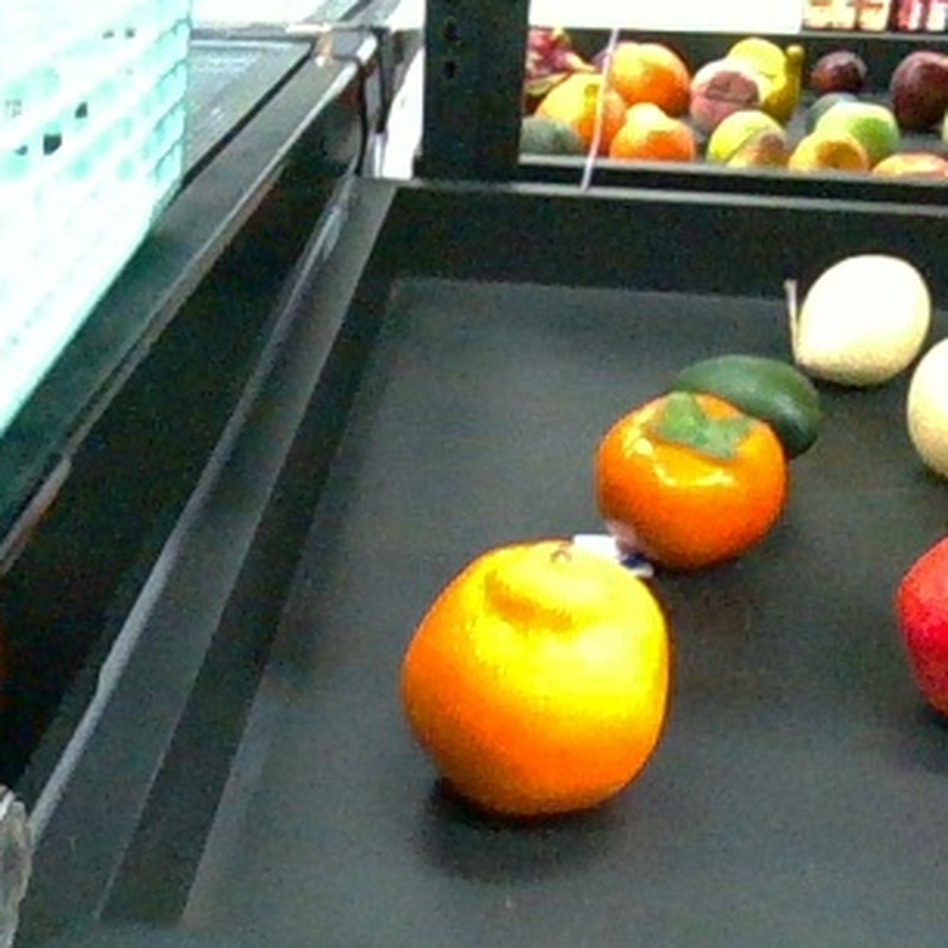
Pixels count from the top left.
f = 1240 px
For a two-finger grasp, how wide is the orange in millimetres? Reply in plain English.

Around 100 mm, I'd say.

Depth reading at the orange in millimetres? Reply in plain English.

Close to 428 mm.

